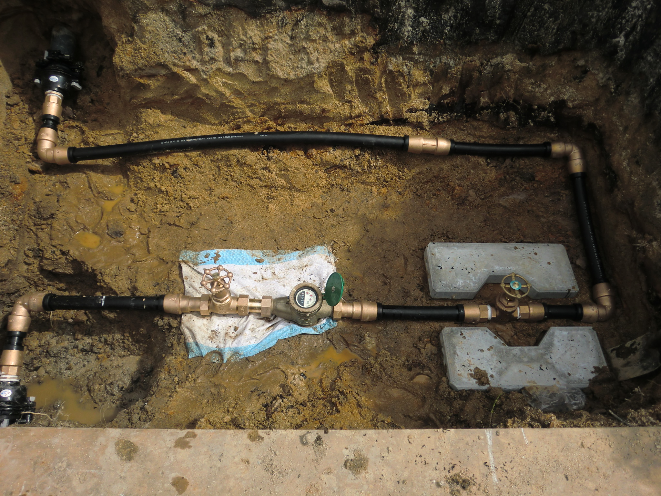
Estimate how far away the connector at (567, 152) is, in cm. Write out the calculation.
Opposite edges: (550, 156), (582, 156)
Actual size ≈ 13.0 cm
Apparent size = 582 - 550 = 32 px
Focal length ≈ 500 px
Distance from the camera = focal length · actual size / apparent size = 500 · 13.0 / 32 = 203.1 cm
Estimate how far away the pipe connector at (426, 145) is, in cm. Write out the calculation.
Opposite edges: (408, 143), (450, 147)
Actual size ≈ 17.1 cm
Apparent size = √((450 - 408)² + (147 - 143)²) = 42 px
Distance from the camera = focal length · actual size / apparent size = 500 · 17.1 / 42 = 203.6 cm
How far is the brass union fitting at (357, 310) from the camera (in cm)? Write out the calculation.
Opposite edges: (333, 310), (377, 310)
Actual size ≈ 15.1 cm
Apparent size = 377 - 333 = 44 px
Distance from the camera = focal length · actual size / apparent size = 500 · 15.1 / 44 = 171.6 cm
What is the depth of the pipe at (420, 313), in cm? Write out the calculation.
Opposite edges: (377, 311), (464, 313)
Actual size ≈ 29.4 cm
Apparent size = √((464 - 377)² + (313 - 311)²) = 87 px
Distance from the camera = focal length · actual size / apparent size = 500 · 29.4 / 87 = 169.0 cm
